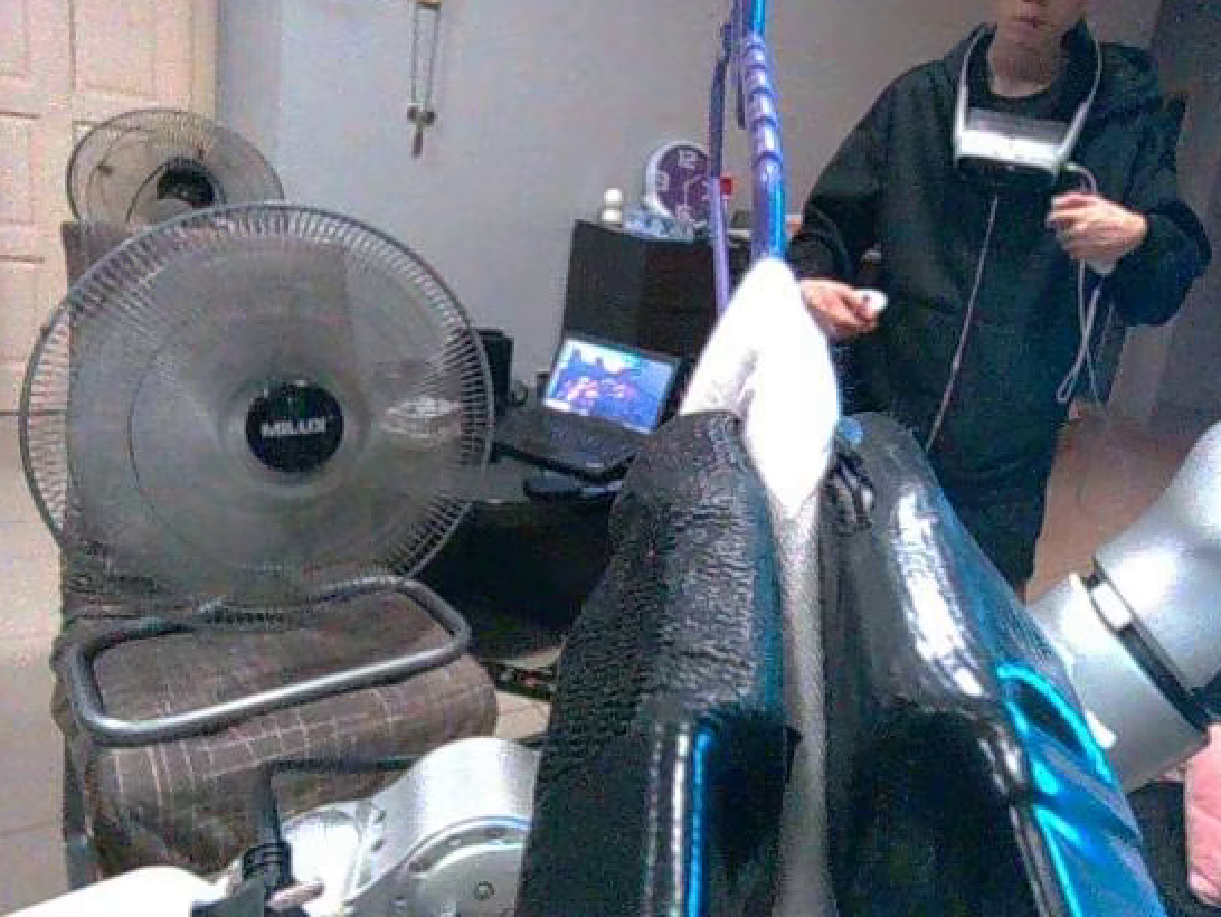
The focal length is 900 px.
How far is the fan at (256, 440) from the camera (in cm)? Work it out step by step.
Actual size ≈ 46.4 cm
Opposite edges: (256, 204), (256, 618)
Apparent size = 618 - 204 = 414 px
Distance = focal length · actual size / apparent size = 900 · 46.4 / 414 = 100.9 cm
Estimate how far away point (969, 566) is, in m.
0.07
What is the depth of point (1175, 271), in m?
1.13
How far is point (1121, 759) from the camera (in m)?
0.28
